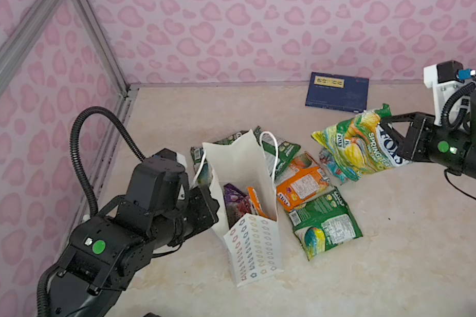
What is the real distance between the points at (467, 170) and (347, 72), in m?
0.76
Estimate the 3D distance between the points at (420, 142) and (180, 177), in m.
0.33
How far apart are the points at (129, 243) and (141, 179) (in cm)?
8.1
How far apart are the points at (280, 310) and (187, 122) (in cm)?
58.3
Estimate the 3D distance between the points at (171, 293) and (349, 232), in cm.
41.4
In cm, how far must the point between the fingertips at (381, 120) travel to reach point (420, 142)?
10.9
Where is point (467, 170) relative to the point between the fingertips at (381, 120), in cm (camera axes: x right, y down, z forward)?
7.8, 6.2, -13.0
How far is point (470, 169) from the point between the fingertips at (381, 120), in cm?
16.8
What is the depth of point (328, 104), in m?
1.18
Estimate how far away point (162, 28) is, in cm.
109.9
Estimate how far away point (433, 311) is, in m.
0.81
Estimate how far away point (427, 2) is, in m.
1.06
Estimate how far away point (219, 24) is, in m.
1.09
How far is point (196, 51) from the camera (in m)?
1.16
